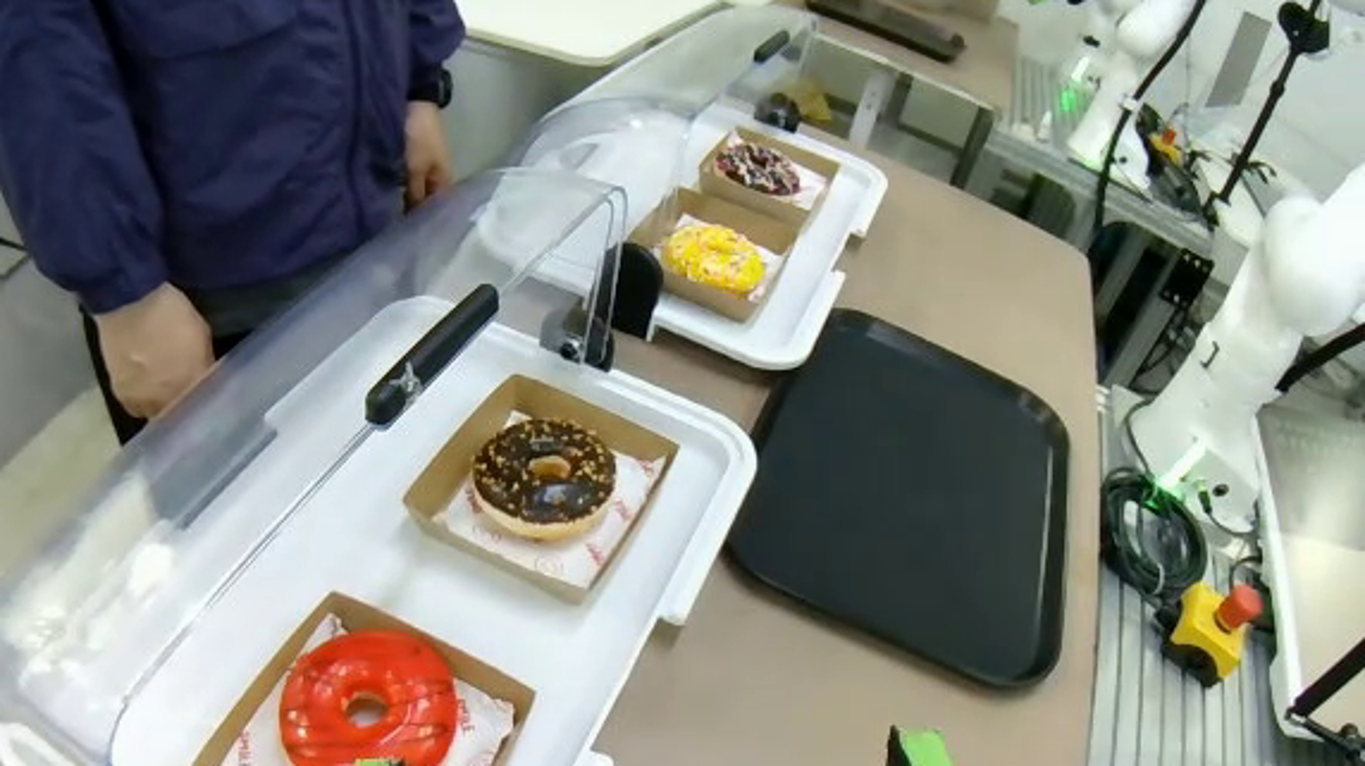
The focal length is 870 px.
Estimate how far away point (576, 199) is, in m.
0.51
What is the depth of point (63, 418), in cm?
160.5
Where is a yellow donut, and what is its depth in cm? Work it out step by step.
Position in the image: (709, 254)
Edge pixels: (667, 243), (764, 268)
Size in pixels = √((764 − 667)² + (268 − 243)²) = 100 px
Real size ≈ 8.9 cm
Distance from the camera = focal length × real size / size in pixels = 870 × 8.9 / 100 = 77.4 cm
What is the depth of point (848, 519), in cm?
60.9
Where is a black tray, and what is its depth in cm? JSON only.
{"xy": [905, 507], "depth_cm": 62.4}
